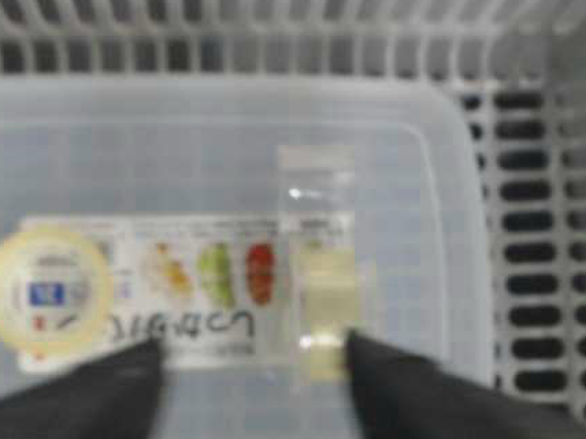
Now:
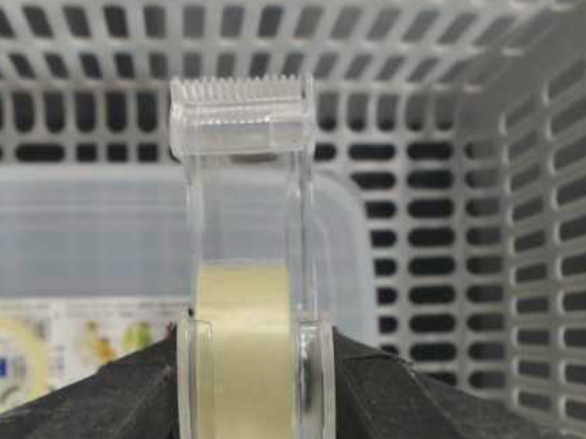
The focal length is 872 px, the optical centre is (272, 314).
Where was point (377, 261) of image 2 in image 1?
hidden
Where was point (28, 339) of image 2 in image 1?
[91, 254]
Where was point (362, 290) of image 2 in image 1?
[468, 208]
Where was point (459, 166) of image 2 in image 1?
[551, 115]
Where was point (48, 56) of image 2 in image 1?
out of view
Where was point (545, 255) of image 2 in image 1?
out of view
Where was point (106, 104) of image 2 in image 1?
[168, 55]
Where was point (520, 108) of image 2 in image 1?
out of view
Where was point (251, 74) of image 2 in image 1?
[324, 15]
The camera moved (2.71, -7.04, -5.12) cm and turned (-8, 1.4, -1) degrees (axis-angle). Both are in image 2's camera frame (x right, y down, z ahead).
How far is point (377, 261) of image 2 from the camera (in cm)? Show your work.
In image 1: hidden, so can't triangulate
Depth by eye: about 44.4 cm
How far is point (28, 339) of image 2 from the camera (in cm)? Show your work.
In image 1: (91, 254)
Lens distortion: small
Corrected for the turn = (91, 254) rotated by (8, -1.4, 1) degrees = (67, 126)
Parallax in y = 126 - 339 = -213 px
Pixels from centre = 126 - 314 = -188 px
Depth = (focal length * move down - pixels from centre * move ahead) / parallax = (872 * (-7.04) - (-188) * (-5.12)) / (-213) = (-6138.88 - 962.56) / (-213) = -7101.44 / (-213) = 33.3 cm
